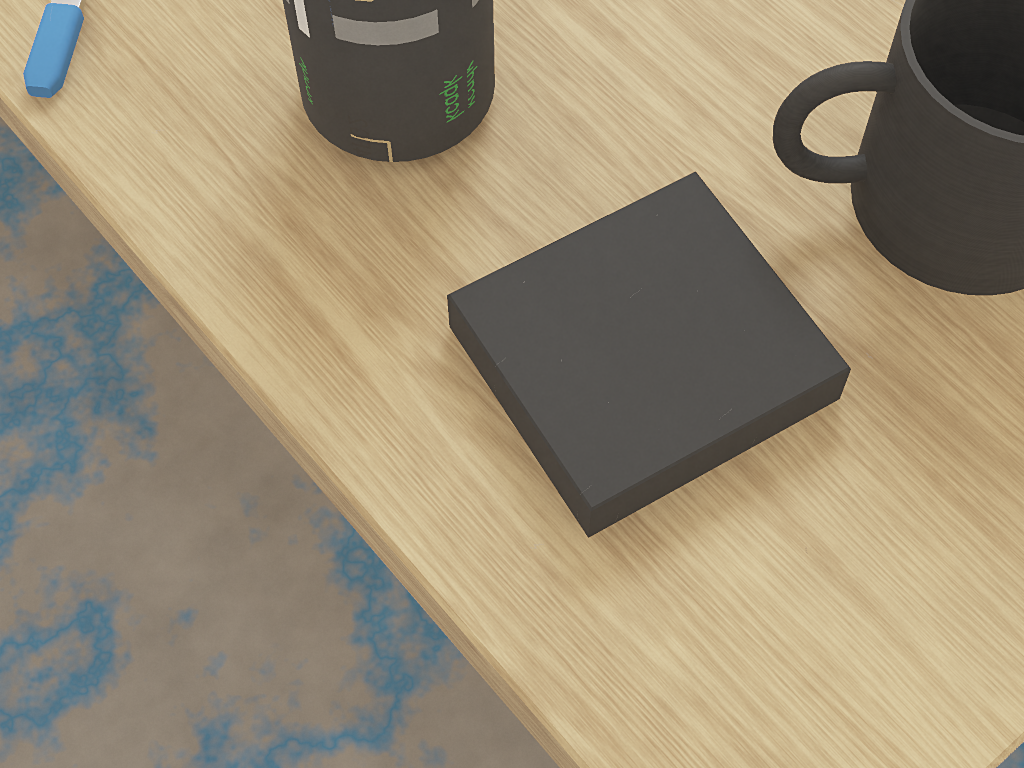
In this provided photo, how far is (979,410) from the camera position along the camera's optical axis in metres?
0.558

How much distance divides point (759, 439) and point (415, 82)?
174 mm

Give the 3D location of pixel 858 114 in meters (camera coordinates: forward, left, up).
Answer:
(0.620, -0.135, 0.105)

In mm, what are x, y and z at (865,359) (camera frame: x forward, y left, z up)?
(568, -126, 9)

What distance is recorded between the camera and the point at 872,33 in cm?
63.9

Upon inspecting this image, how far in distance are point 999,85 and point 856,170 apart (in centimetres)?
7.5

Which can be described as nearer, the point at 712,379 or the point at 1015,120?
the point at 712,379

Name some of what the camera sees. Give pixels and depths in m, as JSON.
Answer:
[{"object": "mug", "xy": [930, 151], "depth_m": 0.528}]

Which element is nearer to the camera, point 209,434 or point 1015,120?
point 1015,120

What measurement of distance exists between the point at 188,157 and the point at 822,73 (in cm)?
24.2

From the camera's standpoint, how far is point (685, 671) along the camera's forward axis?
0.513m

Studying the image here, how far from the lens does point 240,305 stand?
1.902 ft

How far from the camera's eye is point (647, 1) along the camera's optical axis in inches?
25.49

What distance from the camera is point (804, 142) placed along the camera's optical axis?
613mm

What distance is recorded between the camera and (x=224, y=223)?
0.597 m

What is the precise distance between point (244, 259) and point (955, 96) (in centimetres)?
27.9

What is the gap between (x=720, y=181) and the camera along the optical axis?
60.5cm
